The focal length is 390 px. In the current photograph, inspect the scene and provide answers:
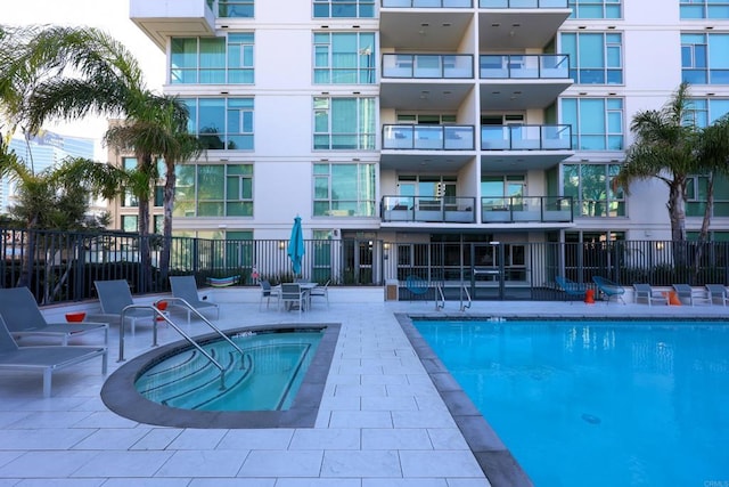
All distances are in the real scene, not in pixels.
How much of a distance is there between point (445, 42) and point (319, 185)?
8.84m

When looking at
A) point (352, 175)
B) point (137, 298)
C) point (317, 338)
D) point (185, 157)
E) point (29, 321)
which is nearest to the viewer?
point (29, 321)

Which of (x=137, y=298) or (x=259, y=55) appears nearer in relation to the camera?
(x=137, y=298)

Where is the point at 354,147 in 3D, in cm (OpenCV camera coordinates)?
(-41, -408, 1680)

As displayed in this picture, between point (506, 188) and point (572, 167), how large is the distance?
2821 mm

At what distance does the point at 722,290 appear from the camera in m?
13.0

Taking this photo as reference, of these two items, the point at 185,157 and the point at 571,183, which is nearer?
the point at 185,157

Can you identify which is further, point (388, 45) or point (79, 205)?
point (388, 45)

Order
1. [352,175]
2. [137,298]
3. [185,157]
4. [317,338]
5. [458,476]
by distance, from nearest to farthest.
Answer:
[458,476] < [317,338] < [137,298] < [185,157] < [352,175]

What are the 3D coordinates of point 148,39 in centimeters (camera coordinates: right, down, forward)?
(-946, -894, 1728)

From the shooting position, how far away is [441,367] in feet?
17.9

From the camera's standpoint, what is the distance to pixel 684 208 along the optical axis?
15.4 metres

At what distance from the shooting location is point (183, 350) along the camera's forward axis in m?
6.62

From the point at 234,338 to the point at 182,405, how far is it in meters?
3.46

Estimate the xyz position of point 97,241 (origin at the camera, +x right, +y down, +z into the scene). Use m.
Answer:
(-5.98, -0.05, 8.82)

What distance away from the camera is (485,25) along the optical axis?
16.6 metres

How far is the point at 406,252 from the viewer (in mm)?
17891

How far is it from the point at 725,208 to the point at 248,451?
2164 centimetres

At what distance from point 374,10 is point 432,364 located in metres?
16.3

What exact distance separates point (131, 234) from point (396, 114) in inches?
497

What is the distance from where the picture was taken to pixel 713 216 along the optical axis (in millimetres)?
16844

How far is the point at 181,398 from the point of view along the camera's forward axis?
474cm

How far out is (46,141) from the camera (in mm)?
10805
